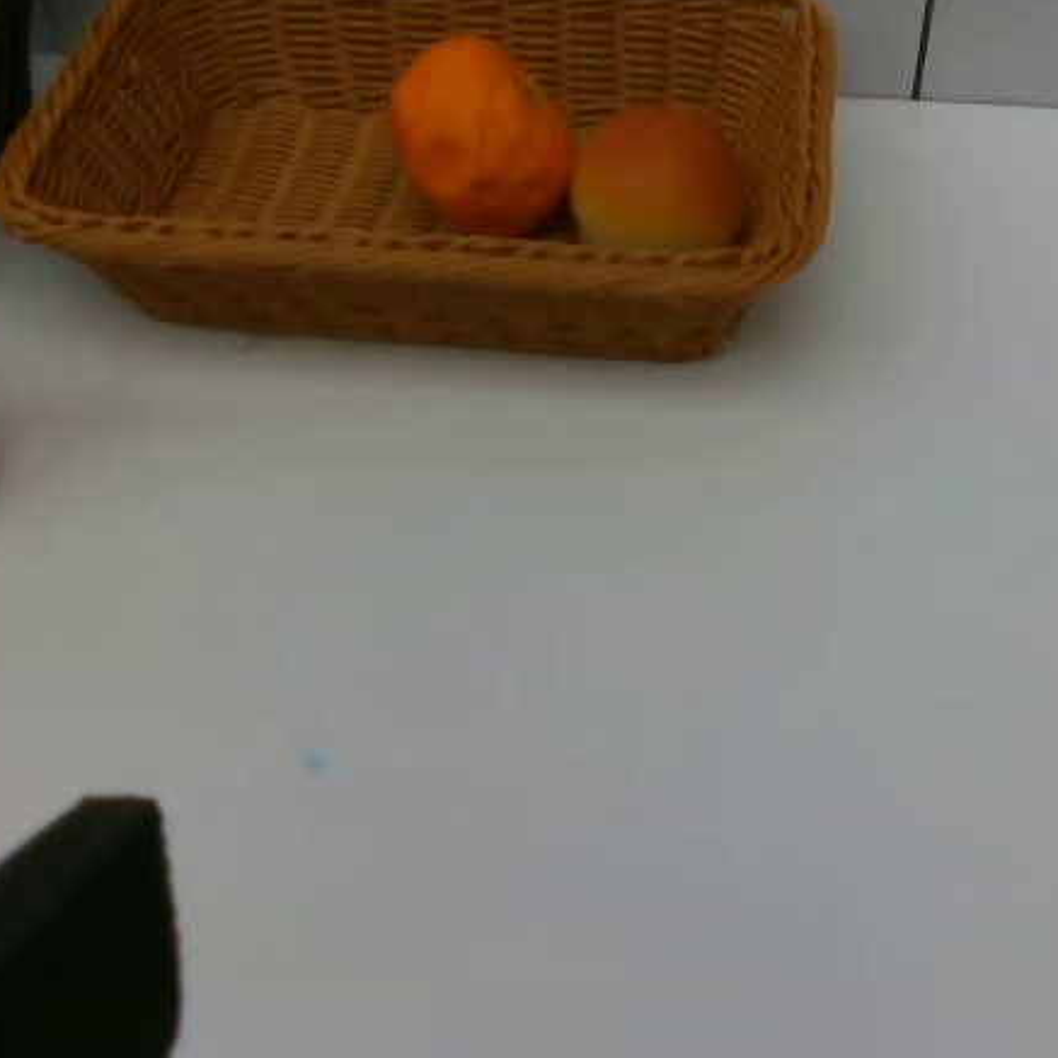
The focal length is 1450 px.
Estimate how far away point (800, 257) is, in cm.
48.2
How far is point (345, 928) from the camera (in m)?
0.394
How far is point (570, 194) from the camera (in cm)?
55.0
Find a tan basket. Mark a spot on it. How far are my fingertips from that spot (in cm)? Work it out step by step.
Where the fingertips would meet: pixel (679, 861), depth ≈ 12.0 cm
Tan basket: pixel (405, 296), depth ≈ 51.5 cm
Ahead = object depth − fingertip depth = 51.5 − 12.0 = 39.5 cm
Right of the fingertips ≈ -8.1 cm
Down from the fingertips ≈ -9.8 cm
Straight-line distance = √(ahead² + right² + down²) = √(39.5² + (-8.1)² + (-9.8)²) = 41.5 cm
